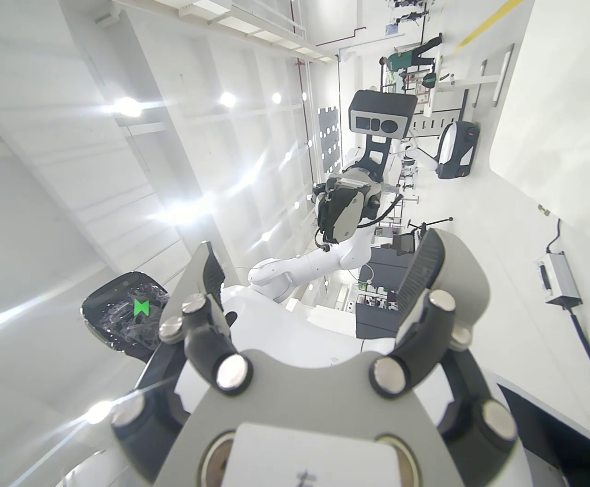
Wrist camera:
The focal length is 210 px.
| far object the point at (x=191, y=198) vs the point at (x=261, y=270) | point at (x=191, y=198) |
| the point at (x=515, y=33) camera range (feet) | 5.5 |
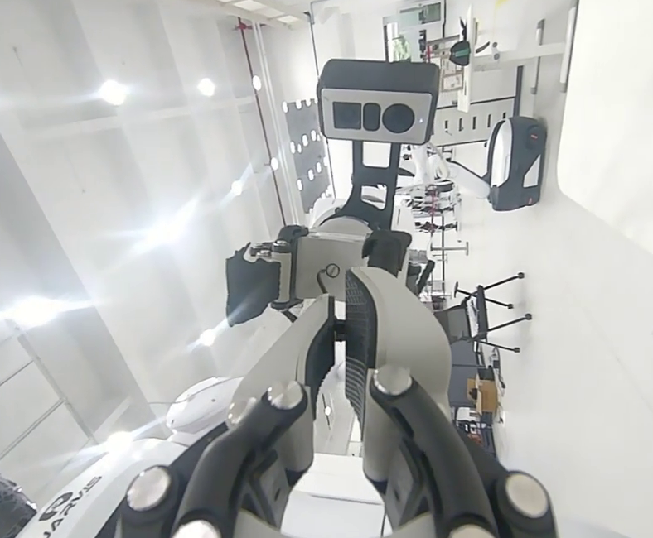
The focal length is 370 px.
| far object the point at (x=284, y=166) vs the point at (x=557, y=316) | point at (x=284, y=166) |
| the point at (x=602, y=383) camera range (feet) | 6.0 |
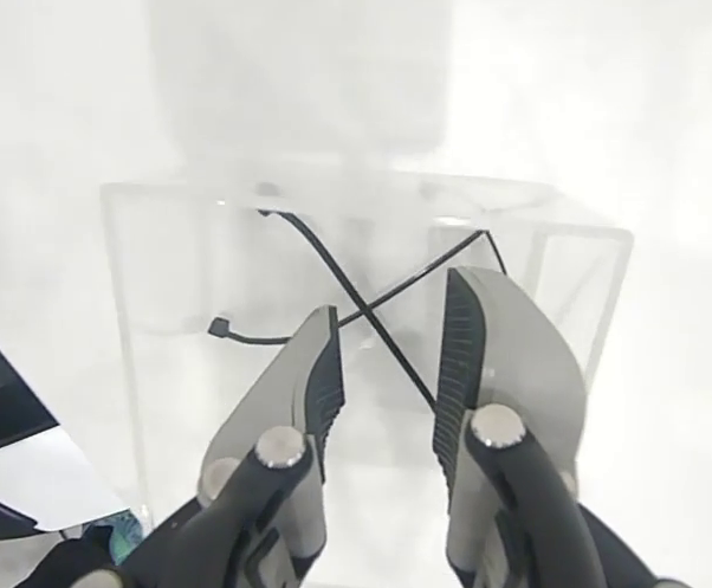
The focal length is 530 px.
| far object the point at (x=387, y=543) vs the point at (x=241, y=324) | point at (x=387, y=543) |
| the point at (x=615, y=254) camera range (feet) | 0.4 |
